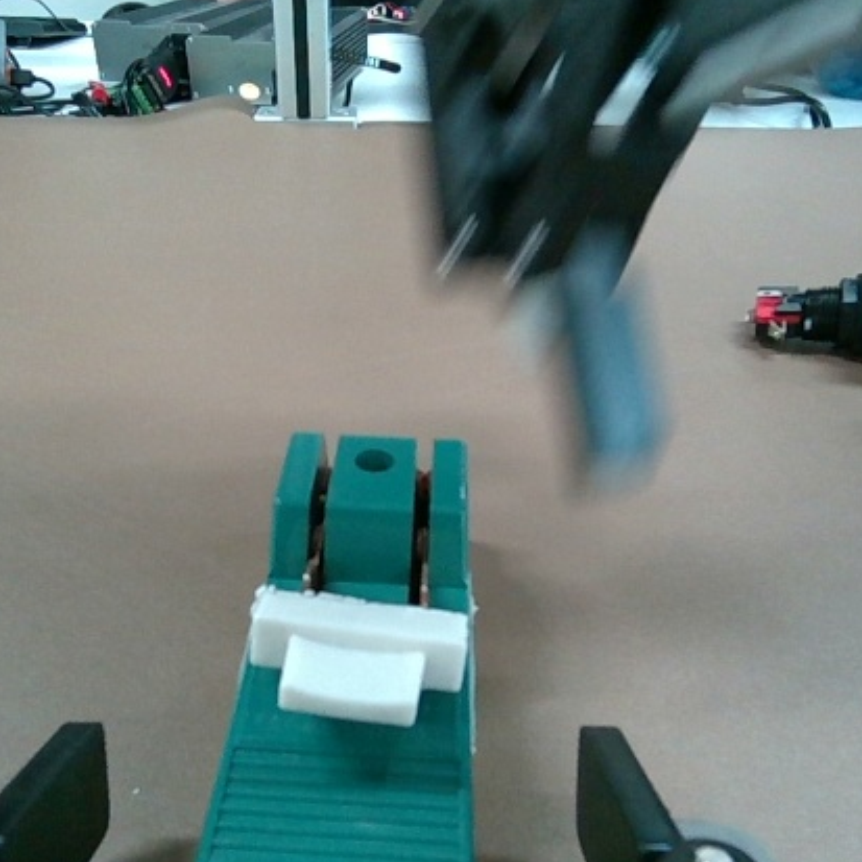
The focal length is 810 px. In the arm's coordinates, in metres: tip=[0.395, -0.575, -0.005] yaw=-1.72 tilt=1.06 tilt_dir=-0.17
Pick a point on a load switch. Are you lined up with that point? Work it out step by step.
Load switch: pixel (345, 760)
Going straight down, the gripper lands at: (341, 771)
Offset right in the image ≈ 0.002 m
Offset up in the image ≈ -0.017 m
Image right, in the arm's axes = (cos(yaw), sin(yaw)) = (cos(-1.72), sin(-1.72)) = (-0.149, -0.989)
Image up, in the arm's axes = (-sin(yaw), cos(yaw)) = (0.989, -0.149)
Move = offset right × image right + offset up × image up = 0.002 × (-0.149, -0.989) + (-0.017) × (0.989, -0.149) = (-0.017, 0.001) m
Goal = tip + move = (0.395, -0.575) + (-0.017, 0.001) = (0.378, -0.574) m
Length of the move = √((-0.017)² + 0.001²) = 0.017 m
Lined up (within 0.02 m)? 0.017 < 0.02, so yes
